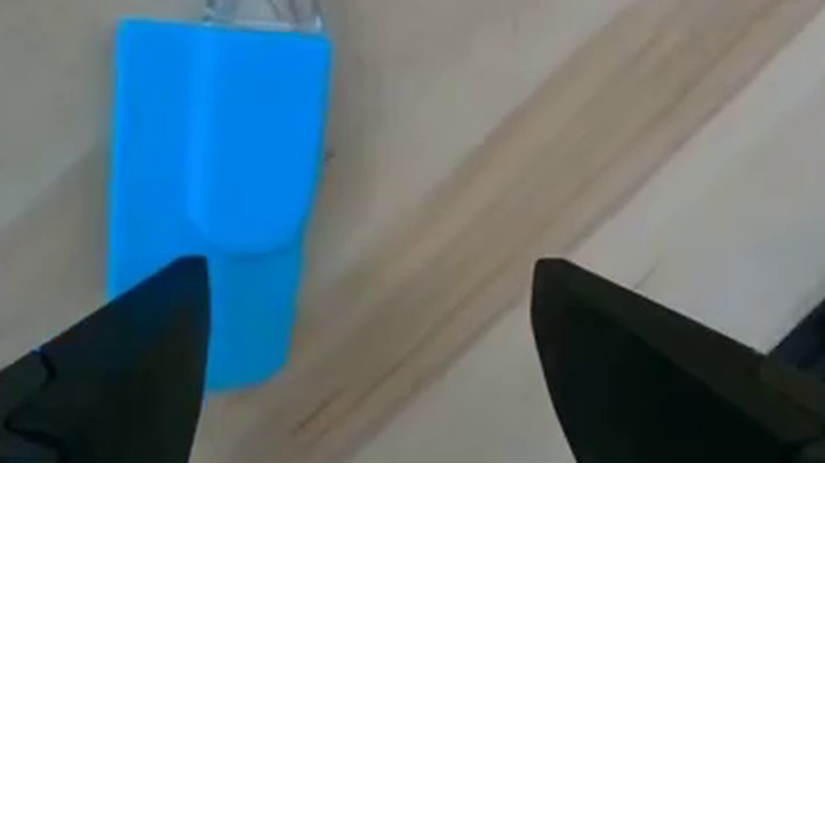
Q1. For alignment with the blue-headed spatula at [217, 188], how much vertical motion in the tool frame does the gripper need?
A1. 1.5 centimetres up

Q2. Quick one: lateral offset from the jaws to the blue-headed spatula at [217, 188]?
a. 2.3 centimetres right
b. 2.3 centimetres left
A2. b.

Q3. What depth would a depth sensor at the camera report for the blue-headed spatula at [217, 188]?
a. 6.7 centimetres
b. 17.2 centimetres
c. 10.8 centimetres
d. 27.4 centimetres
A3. c.

